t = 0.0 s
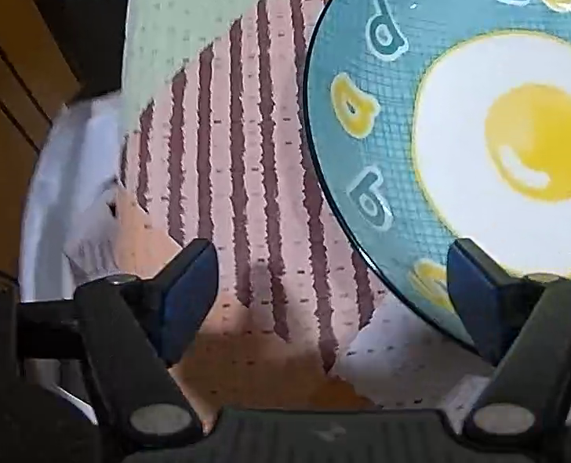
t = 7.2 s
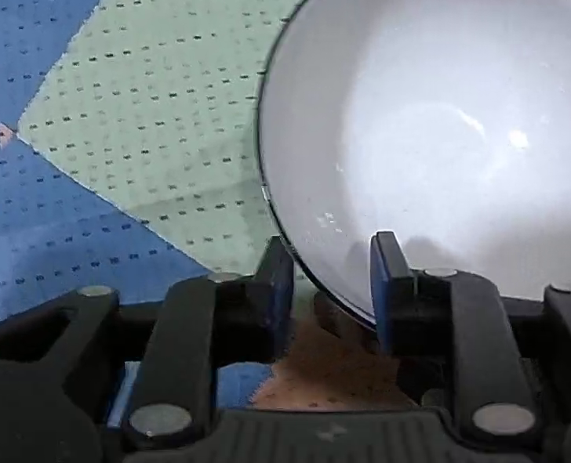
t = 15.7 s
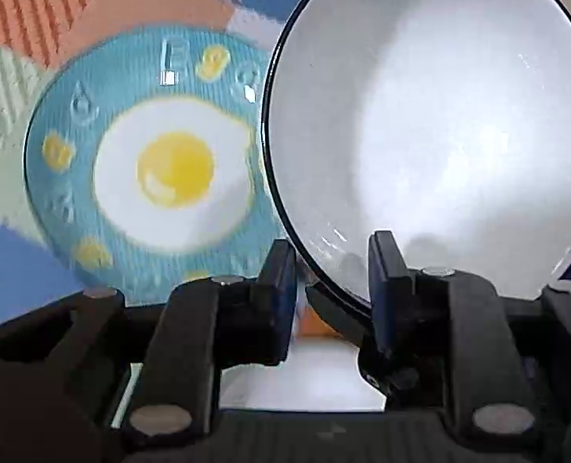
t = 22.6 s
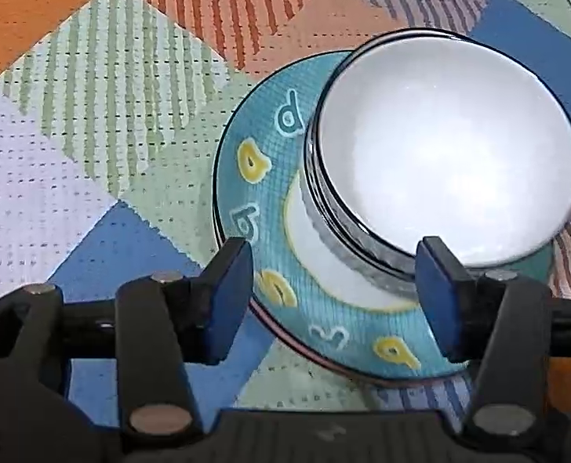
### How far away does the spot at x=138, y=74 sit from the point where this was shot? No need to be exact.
36cm

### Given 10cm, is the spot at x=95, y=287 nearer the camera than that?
no

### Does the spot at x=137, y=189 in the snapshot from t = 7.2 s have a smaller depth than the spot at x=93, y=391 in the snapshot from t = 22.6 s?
yes

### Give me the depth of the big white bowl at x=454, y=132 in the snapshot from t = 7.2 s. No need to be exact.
18cm

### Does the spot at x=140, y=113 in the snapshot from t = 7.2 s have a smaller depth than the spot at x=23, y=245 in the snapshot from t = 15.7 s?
yes

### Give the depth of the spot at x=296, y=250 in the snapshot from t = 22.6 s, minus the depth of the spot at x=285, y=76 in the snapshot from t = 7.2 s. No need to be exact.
16cm

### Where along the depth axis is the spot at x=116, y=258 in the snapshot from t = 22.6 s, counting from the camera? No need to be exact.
31cm

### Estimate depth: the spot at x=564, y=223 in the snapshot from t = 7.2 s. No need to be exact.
17cm

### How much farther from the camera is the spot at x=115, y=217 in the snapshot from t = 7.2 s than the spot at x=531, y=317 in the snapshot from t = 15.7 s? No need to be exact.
11cm

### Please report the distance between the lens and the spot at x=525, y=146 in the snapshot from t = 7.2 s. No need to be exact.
18cm

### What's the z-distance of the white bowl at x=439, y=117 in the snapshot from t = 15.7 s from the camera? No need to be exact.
18cm

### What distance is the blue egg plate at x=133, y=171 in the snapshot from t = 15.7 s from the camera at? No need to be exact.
38cm

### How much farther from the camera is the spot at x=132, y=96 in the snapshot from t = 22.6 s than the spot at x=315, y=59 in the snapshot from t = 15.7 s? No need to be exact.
20cm

